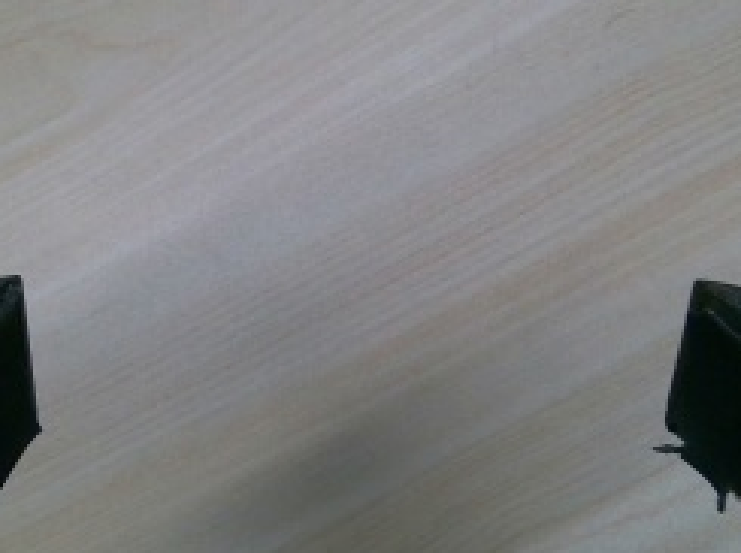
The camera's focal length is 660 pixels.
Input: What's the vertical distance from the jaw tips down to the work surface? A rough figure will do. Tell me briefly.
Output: I'd estimate 44 millimetres.
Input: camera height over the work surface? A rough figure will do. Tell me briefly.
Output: It's 156 millimetres up.
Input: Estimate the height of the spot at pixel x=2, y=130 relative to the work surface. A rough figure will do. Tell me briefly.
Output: Its height is 0 millimetres.
